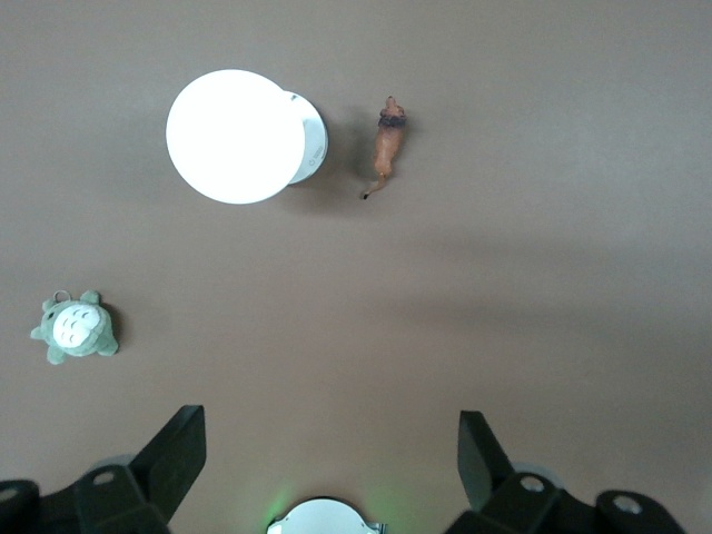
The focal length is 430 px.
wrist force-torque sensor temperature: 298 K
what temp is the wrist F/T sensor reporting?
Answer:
298 K
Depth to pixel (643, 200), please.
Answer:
The camera is 60.0 centimetres from pixel (643, 200).
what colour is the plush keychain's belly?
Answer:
white
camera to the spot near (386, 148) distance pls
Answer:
I'd estimate 53.5 centimetres.
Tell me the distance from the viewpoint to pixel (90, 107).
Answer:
Somewhere near 57.6 centimetres.
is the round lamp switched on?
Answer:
Yes, it's glowing bright white.
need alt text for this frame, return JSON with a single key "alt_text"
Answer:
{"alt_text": "Wrist camera view of a round lamp, a small plush keychain and a small brown animal figurine on a plain surface, with black gripper fingers at the bottom edge."}
